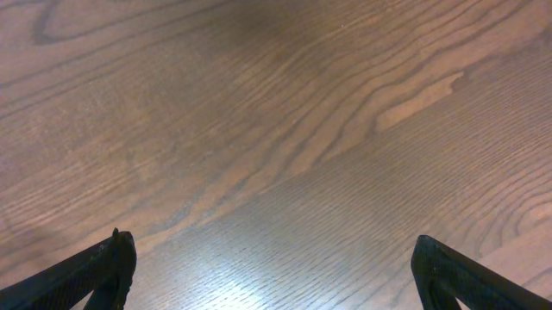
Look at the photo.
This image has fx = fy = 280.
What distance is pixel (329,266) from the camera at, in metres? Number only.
0.303
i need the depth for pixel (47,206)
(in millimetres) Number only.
291
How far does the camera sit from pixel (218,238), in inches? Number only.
11.8
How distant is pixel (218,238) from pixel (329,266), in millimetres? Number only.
124
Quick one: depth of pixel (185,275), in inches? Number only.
11.6
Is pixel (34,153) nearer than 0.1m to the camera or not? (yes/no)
no
